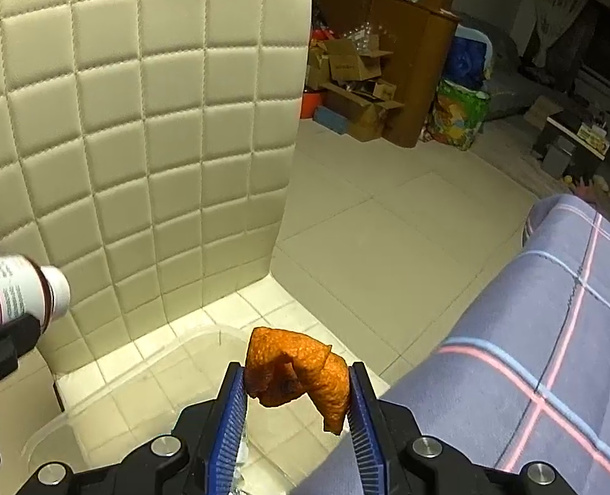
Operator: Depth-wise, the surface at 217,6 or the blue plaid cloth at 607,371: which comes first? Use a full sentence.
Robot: Comparing how far the surface at 217,6 and the blue plaid cloth at 607,371 are from the camera, the nearer is the blue plaid cloth at 607,371.
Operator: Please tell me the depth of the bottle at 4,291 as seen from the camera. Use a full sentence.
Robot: Seen from the camera, the bottle at 4,291 lies at a depth of 0.4 feet.
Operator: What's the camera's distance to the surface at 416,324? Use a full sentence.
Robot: The surface at 416,324 has a depth from the camera of 4.1 feet.
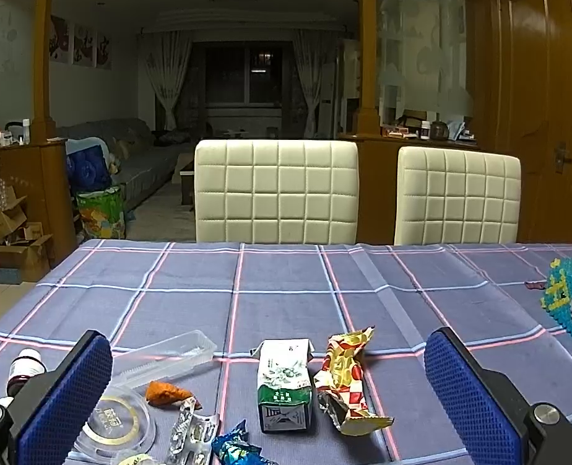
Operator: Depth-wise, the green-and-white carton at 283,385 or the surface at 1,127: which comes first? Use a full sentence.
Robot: Comparing how far the green-and-white carton at 283,385 and the surface at 1,127 are from the camera, the nearer is the green-and-white carton at 283,385.
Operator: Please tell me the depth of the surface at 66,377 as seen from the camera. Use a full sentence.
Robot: Seen from the camera, the surface at 66,377 lies at a depth of 0.3 feet.
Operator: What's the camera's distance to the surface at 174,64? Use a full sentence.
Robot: The surface at 174,64 has a depth from the camera of 16.7 feet.
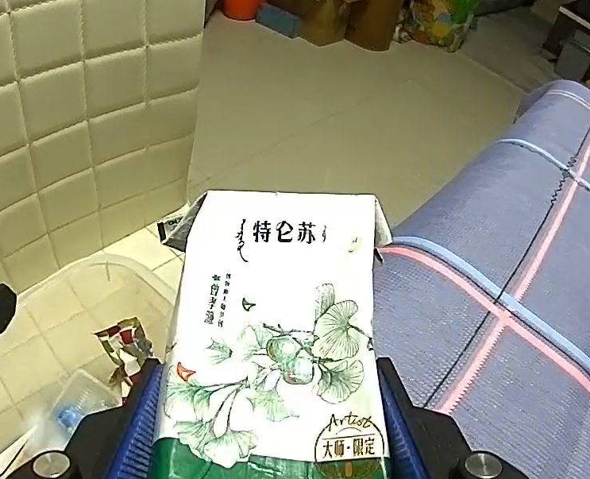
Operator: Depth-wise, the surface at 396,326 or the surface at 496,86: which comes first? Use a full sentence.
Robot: Comparing how far the surface at 396,326 and the surface at 496,86 are from the camera, the nearer is the surface at 396,326.
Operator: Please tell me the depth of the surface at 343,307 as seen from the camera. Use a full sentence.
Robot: Seen from the camera, the surface at 343,307 lies at a depth of 0.4 feet.
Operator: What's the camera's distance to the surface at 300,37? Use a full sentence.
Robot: The surface at 300,37 has a depth from the camera of 6.8 feet.
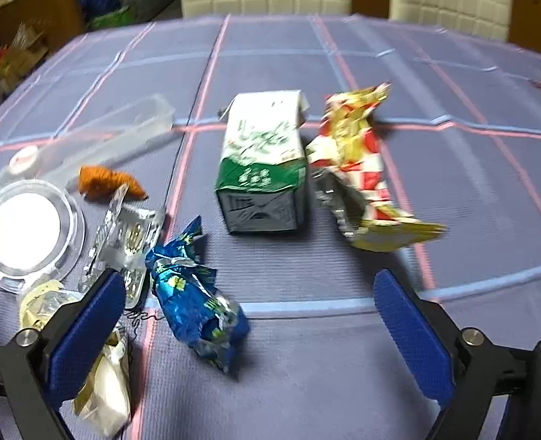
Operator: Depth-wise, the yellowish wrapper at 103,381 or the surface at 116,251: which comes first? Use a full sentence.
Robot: Comparing how far the yellowish wrapper at 103,381 and the surface at 116,251 are from the camera, the nearer is the yellowish wrapper at 103,381.
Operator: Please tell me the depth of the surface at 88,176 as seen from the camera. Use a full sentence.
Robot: Seen from the camera, the surface at 88,176 lies at a depth of 0.6 feet.
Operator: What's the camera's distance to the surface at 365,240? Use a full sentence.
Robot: The surface at 365,240 has a depth from the camera of 0.5 feet.
